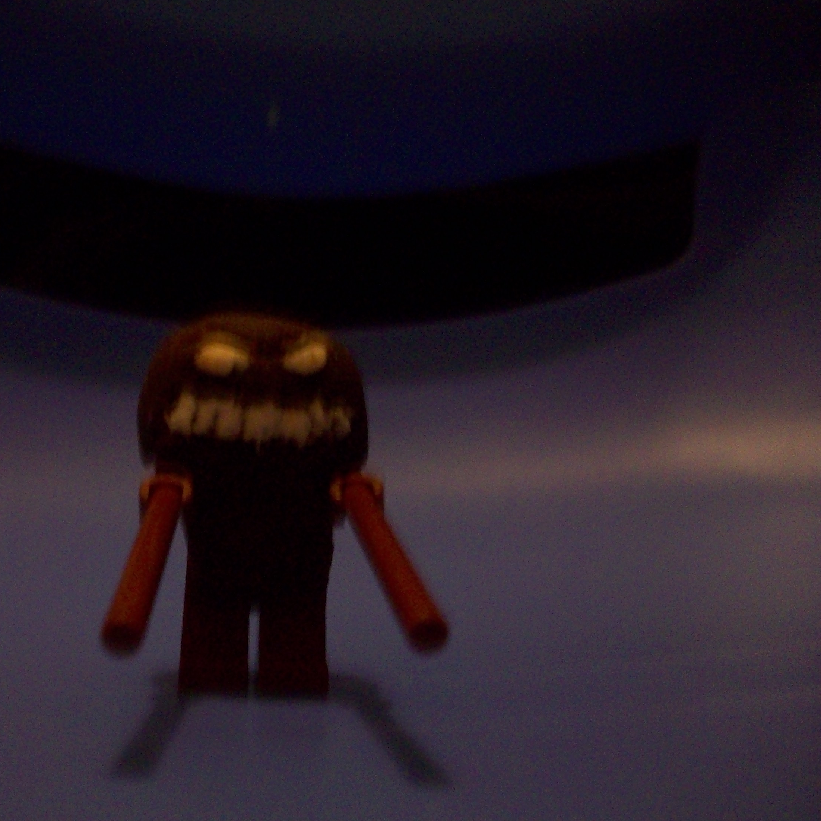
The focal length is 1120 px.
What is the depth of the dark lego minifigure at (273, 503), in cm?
10.9
